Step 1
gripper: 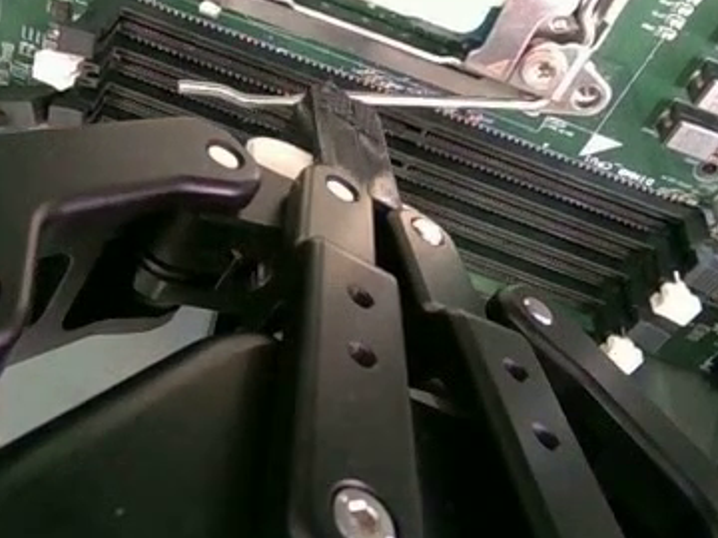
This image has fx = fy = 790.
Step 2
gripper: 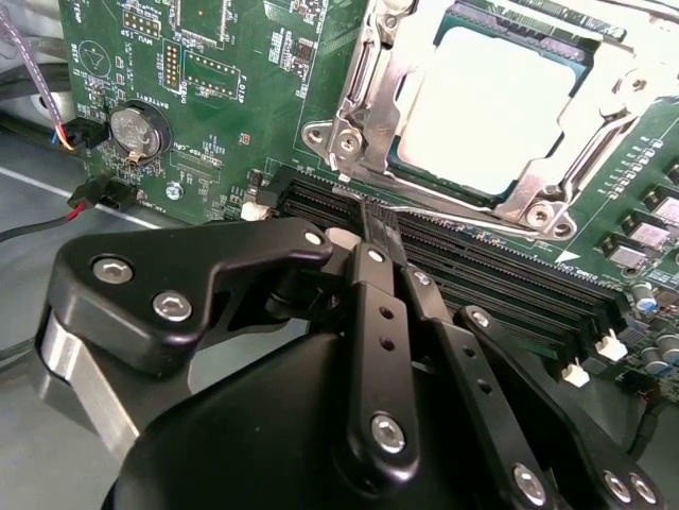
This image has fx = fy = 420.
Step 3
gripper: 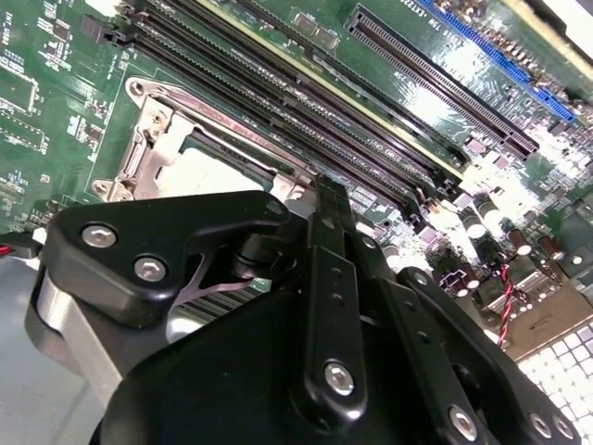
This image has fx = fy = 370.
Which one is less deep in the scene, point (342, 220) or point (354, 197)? point (342, 220)
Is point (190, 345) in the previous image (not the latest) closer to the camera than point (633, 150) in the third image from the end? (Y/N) Y
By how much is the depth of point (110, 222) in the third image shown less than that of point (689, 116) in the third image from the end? 84 mm
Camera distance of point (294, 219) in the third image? ~121 mm
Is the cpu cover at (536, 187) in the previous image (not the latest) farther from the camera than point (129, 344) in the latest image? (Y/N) Y
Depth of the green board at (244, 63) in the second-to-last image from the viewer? ~139 mm
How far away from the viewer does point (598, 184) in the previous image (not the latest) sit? ~137 mm
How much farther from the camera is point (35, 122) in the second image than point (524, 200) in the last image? 27 mm
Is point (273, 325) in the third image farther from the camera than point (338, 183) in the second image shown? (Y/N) N
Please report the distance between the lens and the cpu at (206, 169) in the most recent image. ~158 mm
